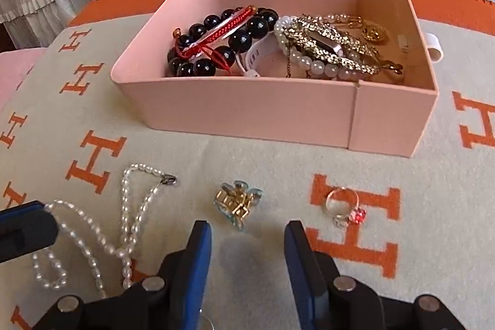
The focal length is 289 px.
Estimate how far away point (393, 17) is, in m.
0.169
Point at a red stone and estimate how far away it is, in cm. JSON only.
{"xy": [345, 211], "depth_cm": 13.1}
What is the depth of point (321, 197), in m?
0.138
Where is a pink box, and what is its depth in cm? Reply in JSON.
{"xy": [246, 111], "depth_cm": 14.6}
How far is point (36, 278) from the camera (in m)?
0.144
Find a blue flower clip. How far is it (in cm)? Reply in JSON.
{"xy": [237, 203], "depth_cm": 13.2}
